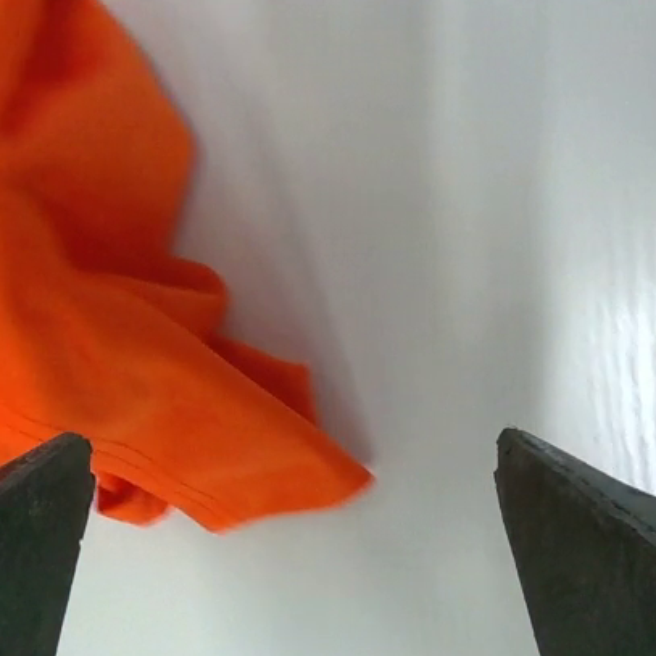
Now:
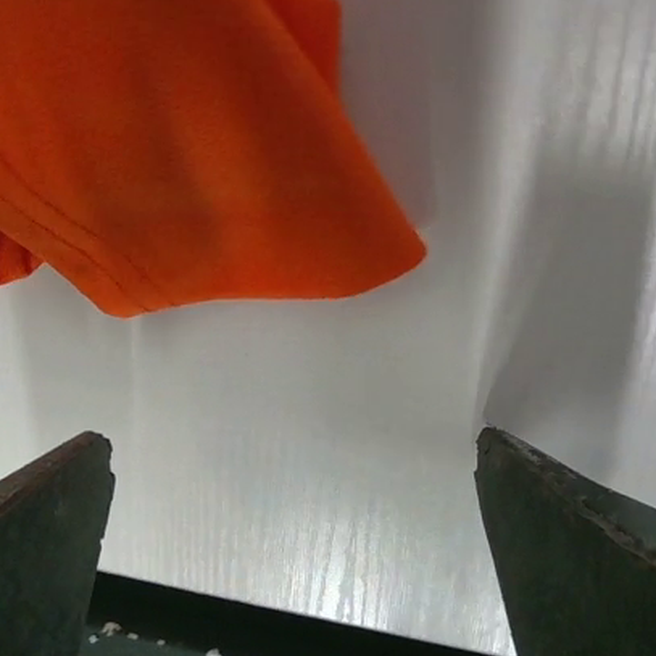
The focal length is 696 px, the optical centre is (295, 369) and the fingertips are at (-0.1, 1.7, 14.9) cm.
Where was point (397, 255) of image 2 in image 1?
[362, 482]
